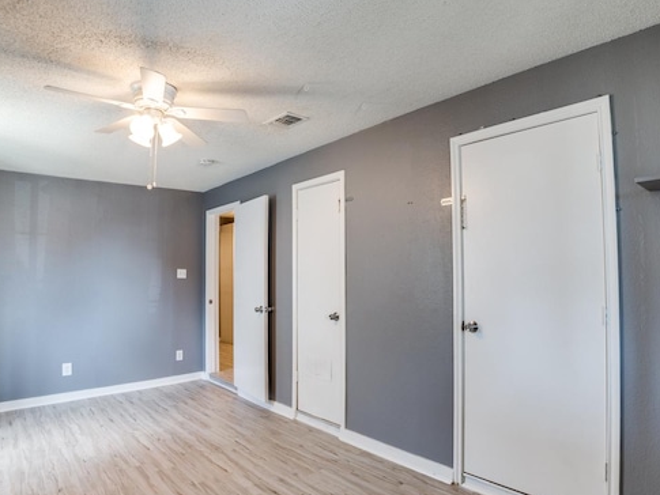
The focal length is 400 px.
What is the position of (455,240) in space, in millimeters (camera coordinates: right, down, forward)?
(818, -46, 2538)

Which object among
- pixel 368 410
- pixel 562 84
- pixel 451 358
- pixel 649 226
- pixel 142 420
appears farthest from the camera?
pixel 142 420

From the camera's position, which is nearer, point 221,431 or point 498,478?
point 498,478

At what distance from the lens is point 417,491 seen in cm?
244

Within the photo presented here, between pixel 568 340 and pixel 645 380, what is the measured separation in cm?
37

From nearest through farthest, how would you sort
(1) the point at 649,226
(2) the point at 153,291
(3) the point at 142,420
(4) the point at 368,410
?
1. (1) the point at 649,226
2. (4) the point at 368,410
3. (3) the point at 142,420
4. (2) the point at 153,291

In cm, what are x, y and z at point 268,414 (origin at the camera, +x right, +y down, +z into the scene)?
(-59, 165, 401)

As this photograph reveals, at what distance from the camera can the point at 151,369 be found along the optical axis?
5.20 m

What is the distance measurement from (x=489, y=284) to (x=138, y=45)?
2.29 m

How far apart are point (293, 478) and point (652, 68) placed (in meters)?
3.13

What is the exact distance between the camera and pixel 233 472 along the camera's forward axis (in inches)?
111

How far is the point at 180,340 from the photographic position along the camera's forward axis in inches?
214

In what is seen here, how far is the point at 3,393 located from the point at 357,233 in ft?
13.5

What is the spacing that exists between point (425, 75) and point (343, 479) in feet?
8.63

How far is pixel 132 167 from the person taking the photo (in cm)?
446

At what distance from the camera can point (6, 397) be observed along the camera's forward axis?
4.45m

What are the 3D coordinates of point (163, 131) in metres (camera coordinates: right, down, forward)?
(-0.97, -0.68, 2.47)

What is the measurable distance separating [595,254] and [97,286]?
509cm

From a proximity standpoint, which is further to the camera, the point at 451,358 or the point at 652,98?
the point at 451,358

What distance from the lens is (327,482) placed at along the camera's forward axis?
8.64ft

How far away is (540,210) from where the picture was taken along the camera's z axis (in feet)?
7.07

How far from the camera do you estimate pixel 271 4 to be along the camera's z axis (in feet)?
5.81

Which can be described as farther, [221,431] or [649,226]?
[221,431]
